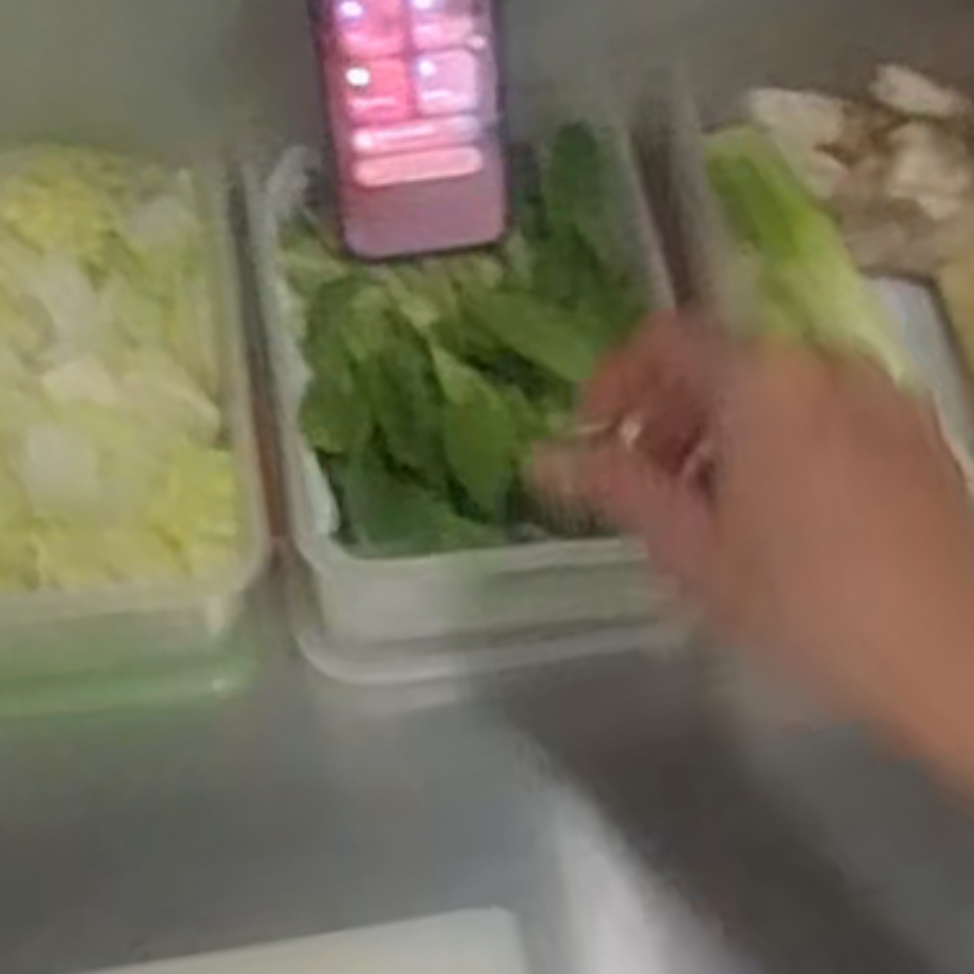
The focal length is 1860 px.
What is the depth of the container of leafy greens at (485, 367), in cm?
75.9
